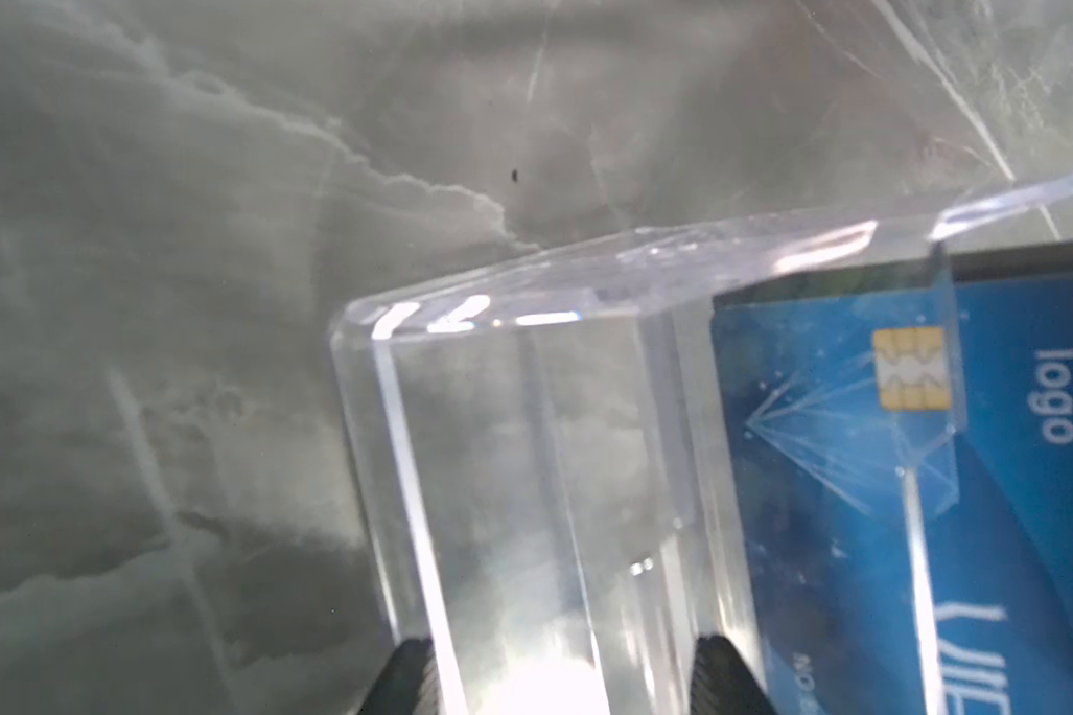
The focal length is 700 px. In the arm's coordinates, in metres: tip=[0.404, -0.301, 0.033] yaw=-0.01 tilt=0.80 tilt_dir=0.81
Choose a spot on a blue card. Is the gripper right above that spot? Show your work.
Blue card: at (1016, 570)
Spot straight below the gripper: (493, 628)
Offset right in the image: about 0.048 m
Offset up in the image: about 0.013 m
Image right, in the arm's axes = (cos(yaw), sin(yaw)) = (cos(-0.01), sin(-0.01)) = (1.000, -0.010)
Image up, in the arm's axes = (-sin(yaw), cos(yaw)) = (0.010, 1.000)
Move = offset right * image right + offset up * image up = 0.048 * (1.000, -0.010) + 0.013 * (0.010, 1.000) = (0.048, 0.013) m
New position = tip + move = (0.404, -0.301) + (0.048, 0.013) = (0.452, -0.288) m
Length of the move = sqrt(0.048^2 + 0.013^2) = 0.050 m
Lined up (within 0.02 m)? 0.050 >= 0.02, so no
